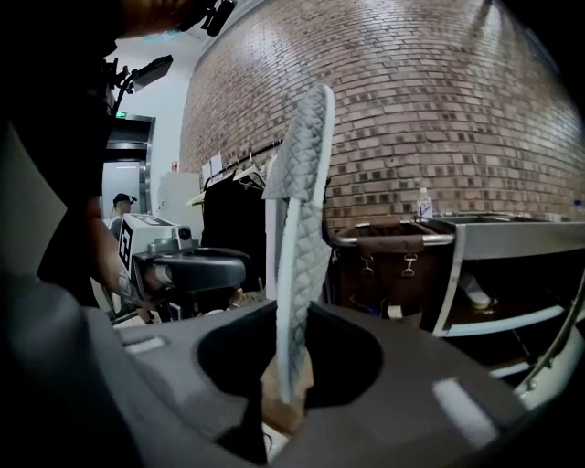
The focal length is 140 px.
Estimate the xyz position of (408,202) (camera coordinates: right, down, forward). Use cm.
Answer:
(57.3, -15.7, 57.2)

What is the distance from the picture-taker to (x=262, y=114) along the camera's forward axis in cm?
90.7

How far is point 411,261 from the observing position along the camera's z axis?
0.868ft

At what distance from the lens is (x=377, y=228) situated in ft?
2.122

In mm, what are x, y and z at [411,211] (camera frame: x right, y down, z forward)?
(593, -112, 570)

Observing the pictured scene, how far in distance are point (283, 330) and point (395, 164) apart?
0.825 meters

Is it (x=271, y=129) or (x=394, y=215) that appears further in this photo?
(x=271, y=129)

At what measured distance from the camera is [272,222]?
0.448 m

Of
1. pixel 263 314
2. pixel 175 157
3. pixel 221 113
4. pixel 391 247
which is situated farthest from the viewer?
pixel 175 157

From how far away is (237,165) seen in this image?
85.4 centimetres

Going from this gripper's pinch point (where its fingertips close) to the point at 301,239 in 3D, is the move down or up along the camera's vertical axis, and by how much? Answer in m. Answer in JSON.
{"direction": "up", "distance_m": 0.050}

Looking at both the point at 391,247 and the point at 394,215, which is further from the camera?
the point at 394,215

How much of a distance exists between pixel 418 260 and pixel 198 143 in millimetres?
2403

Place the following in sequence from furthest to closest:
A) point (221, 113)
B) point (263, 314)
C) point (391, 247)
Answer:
point (221, 113) → point (391, 247) → point (263, 314)

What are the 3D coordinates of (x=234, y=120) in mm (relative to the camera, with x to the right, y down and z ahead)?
(-588, -1120, 1074)

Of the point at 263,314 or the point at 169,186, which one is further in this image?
the point at 169,186

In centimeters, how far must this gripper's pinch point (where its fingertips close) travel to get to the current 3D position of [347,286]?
37.1

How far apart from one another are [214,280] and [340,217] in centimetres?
75.0

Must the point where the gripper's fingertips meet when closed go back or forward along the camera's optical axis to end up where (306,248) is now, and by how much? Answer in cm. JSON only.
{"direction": "back", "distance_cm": 2.1}

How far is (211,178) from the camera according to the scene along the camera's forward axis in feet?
3.342

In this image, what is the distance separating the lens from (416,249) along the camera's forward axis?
24.9 cm

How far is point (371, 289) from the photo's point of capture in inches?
13.75

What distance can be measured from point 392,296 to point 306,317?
36.5 centimetres

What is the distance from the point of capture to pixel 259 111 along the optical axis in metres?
0.918

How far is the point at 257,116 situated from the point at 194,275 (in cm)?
133.3

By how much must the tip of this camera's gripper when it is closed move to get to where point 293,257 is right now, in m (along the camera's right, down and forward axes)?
(0.007, -0.039, -0.026)

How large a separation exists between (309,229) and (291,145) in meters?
0.070
